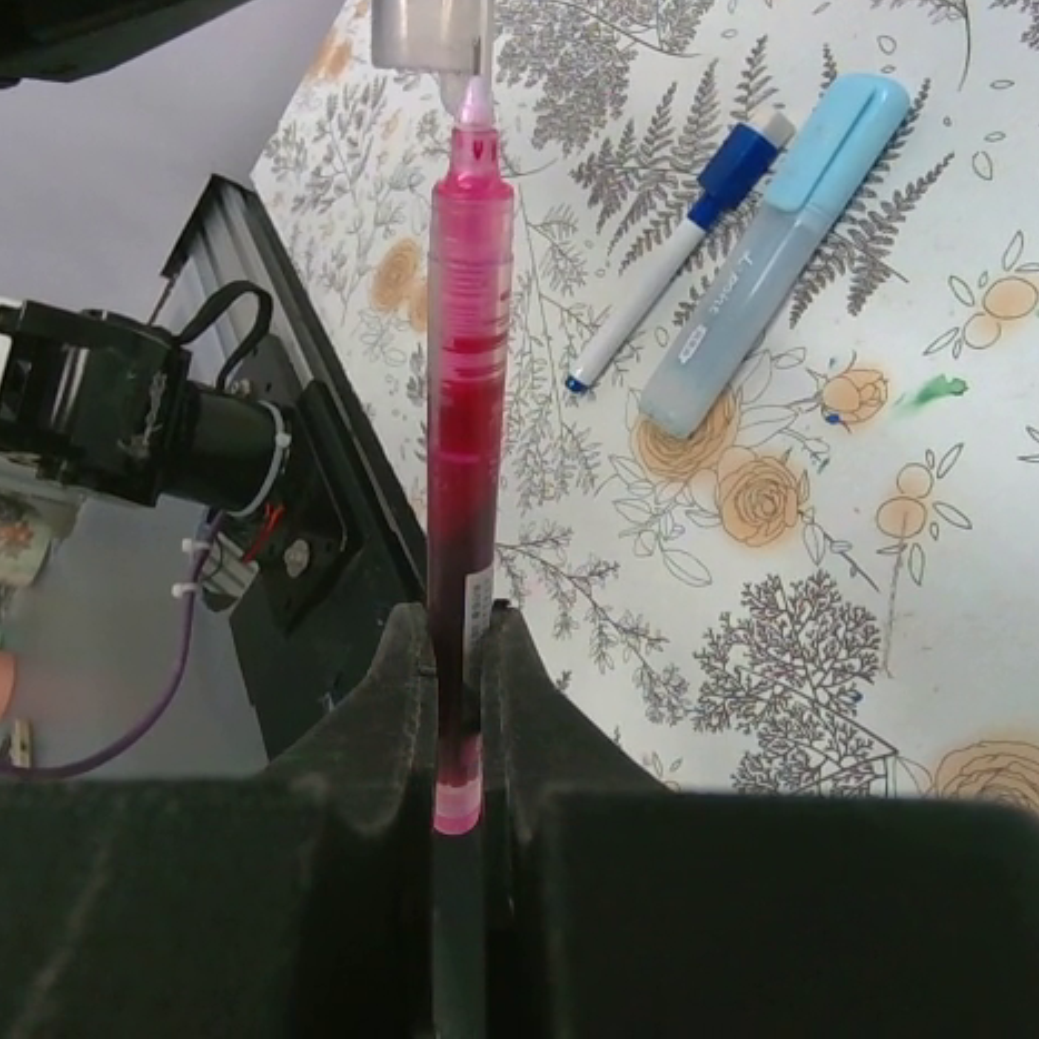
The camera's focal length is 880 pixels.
The estimated width of the light-blue marker near (775, 248) is 0.8 inches.
In the real world, the longest dimension of the light-blue marker near (775, 248) is about 4.6 inches.
Looking at the white-and-blue pen near (675, 239) and the thin maroon pen near (463, 397), the one further back is the white-and-blue pen.
As the crow flies, the light-blue marker near (775, 248) to the white-and-blue pen near (675, 239) is 1.8 inches.
